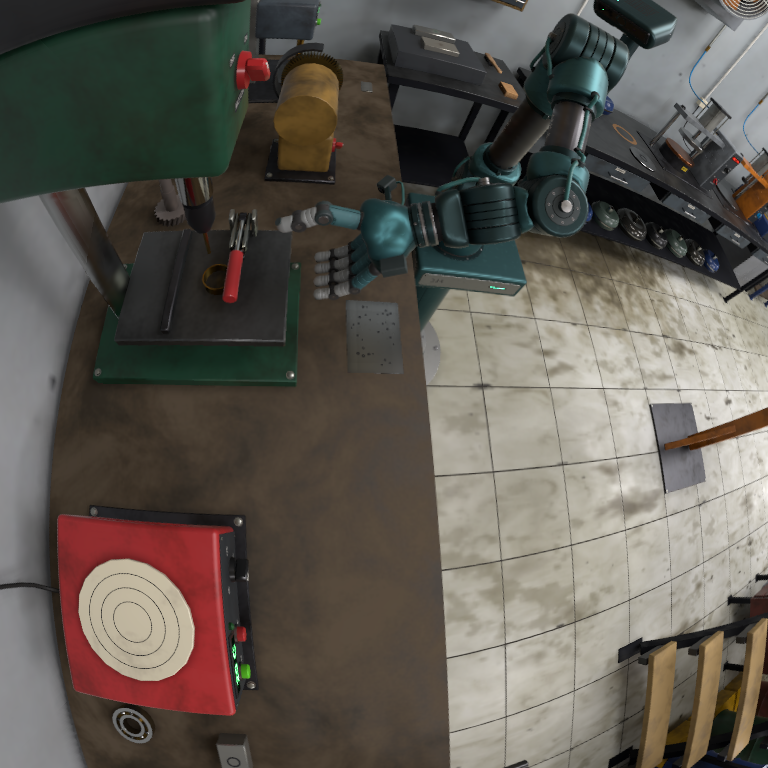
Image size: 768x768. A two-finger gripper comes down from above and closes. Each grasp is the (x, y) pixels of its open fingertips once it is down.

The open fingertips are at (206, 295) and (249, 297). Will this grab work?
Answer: No

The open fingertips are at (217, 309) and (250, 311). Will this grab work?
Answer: No

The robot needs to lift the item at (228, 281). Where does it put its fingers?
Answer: [[224, 261], [251, 261]]

